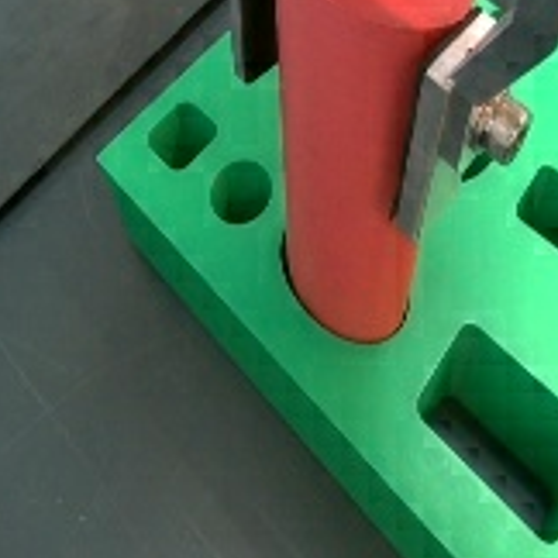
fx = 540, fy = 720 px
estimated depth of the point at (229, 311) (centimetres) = 21.7
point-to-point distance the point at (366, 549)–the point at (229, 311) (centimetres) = 9.0
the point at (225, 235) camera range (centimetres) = 22.6
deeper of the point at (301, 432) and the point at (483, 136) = point at (301, 432)
